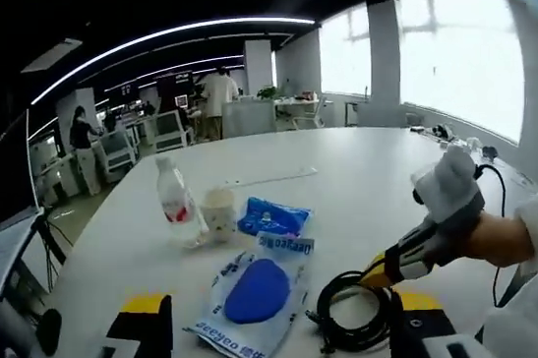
Which way, right or left in the camera view, would the smaller blue packet at x=265, y=216 need to slide to close the horizontal gap with the plastic bottle at x=183, y=216?
Options: left | right
=> left
Suppose a coordinate system puts the plastic bottle at x=183, y=216 at a lower x than the smaller blue packet at x=265, y=216. Toward which image side, left or right, does x increase?
Options: left | right
=> right
